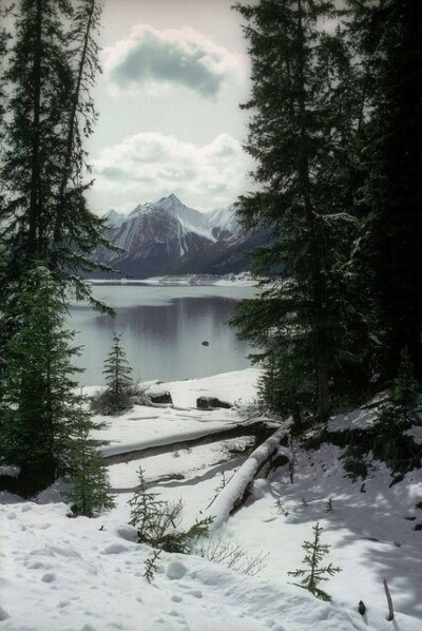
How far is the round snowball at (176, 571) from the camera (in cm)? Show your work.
Edge pixels: (165, 570), (187, 570)
Real size: about 24.6 cm
Apparent size = 187 - 165 = 22 px
Focal length: about 410 px
Depth = focal length * real size / apparent size = 410 * 24.6 / 22 = 458.5 cm
